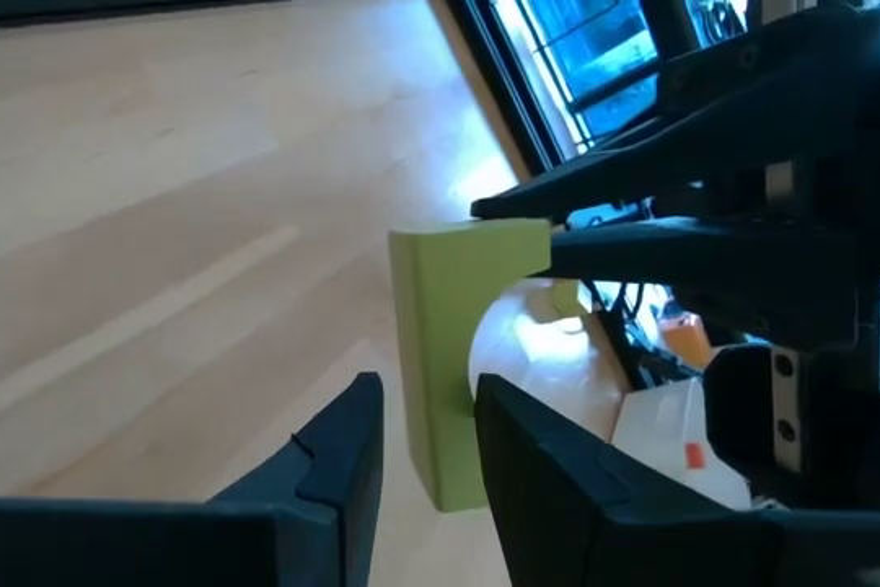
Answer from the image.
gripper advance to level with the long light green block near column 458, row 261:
11 millimeters
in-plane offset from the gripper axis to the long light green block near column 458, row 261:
right: 8 millimeters and up: 25 millimeters
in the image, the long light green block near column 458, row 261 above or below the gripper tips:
above
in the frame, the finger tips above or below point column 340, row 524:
above
